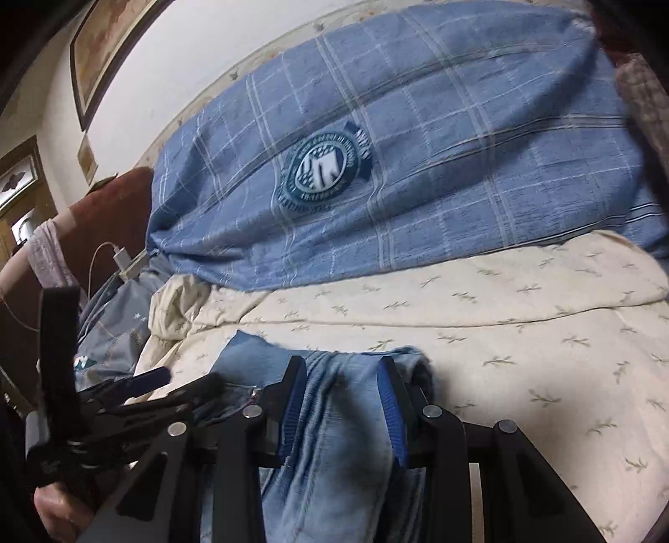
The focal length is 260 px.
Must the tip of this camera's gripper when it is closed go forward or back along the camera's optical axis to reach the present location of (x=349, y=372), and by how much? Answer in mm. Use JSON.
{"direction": "forward", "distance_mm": 37}

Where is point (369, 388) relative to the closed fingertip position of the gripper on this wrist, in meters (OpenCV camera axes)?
(0.018, 0.023, 0.026)

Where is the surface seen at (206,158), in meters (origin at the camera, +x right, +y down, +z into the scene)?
(-0.280, -0.287, 0.433)

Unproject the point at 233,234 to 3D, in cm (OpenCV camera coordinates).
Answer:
(-18.2, -10.4, 40.9)

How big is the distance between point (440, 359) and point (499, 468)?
156 mm

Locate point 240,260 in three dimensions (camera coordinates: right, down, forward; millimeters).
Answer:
(-185, -65, 453)

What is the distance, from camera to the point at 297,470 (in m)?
0.121

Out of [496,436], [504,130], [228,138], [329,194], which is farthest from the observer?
[228,138]

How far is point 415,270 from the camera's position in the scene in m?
0.308

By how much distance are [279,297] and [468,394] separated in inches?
12.12

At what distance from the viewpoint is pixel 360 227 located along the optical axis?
1.114 feet

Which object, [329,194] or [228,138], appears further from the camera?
[228,138]

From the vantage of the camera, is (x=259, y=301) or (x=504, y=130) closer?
(x=504, y=130)

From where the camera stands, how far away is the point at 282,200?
36.2cm

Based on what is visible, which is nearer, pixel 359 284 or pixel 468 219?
pixel 468 219

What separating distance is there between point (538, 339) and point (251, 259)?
44.1cm

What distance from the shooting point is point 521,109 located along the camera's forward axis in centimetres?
19.2

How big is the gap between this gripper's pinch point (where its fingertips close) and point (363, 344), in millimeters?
129

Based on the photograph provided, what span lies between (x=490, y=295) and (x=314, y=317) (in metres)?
0.205

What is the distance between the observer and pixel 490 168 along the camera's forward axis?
0.252 m

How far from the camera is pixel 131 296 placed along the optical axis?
470mm

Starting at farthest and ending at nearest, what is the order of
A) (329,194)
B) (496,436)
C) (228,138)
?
(228,138) > (329,194) > (496,436)

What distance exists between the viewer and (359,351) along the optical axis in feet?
0.818

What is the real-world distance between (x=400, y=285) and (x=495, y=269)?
0.114 meters

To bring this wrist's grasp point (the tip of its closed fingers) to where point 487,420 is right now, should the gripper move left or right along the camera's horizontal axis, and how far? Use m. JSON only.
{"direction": "right", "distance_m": 0.102}

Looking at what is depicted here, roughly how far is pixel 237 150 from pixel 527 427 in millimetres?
561

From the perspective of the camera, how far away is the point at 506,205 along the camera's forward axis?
0.251 metres
